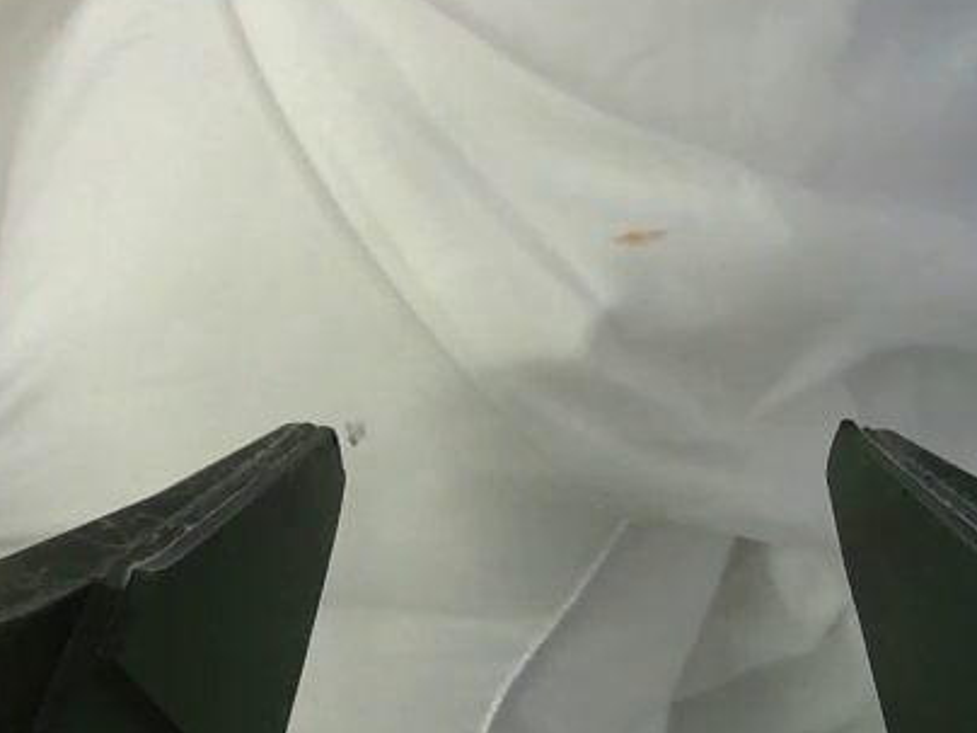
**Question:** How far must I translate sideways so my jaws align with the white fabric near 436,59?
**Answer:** 3.0cm to the left

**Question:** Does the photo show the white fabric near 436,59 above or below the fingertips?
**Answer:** above

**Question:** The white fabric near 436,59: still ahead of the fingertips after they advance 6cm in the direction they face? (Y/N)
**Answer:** Y

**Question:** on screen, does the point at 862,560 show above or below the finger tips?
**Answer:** below

